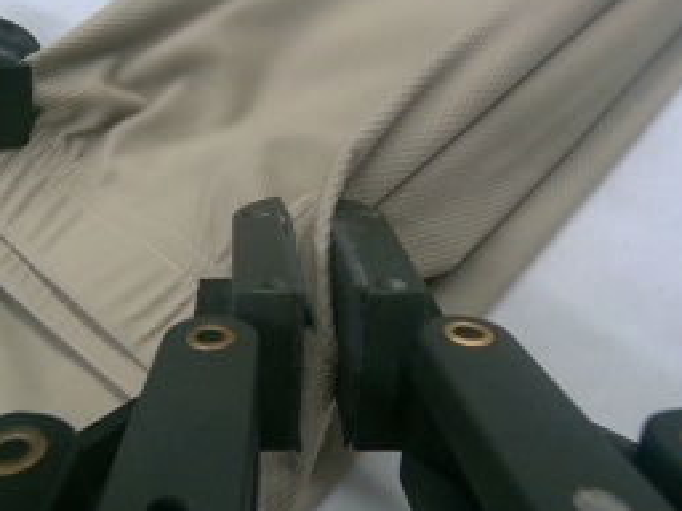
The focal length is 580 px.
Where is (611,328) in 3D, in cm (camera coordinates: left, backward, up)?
(-5.0, -11.6, -1.4)

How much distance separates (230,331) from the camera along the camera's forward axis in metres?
0.073

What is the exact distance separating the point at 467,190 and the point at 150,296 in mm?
73

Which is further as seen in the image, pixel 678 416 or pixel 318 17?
pixel 318 17

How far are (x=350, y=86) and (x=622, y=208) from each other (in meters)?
0.071

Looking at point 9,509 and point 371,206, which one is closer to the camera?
point 9,509

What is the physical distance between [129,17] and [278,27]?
4.5cm

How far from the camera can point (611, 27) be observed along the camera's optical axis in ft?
0.445

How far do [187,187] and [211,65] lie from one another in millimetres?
42

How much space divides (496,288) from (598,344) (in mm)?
22

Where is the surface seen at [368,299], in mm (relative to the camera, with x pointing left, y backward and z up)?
(-3, -79, -6)

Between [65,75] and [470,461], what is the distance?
0.520ft

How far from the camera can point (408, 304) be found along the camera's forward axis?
80 mm

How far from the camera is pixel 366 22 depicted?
0.548ft

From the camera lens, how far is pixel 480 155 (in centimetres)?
12.6

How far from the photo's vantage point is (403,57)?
0.153 meters

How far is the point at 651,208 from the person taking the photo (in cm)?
12.8

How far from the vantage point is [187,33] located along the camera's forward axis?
0.557 feet

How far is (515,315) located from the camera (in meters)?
0.114

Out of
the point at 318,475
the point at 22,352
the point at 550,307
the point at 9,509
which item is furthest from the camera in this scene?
the point at 22,352

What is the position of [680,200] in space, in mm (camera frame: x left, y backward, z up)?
(-68, -128, 11)

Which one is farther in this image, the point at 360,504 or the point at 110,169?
the point at 110,169

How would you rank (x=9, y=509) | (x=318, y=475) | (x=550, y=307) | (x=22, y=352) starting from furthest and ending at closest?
(x=22, y=352)
(x=550, y=307)
(x=318, y=475)
(x=9, y=509)
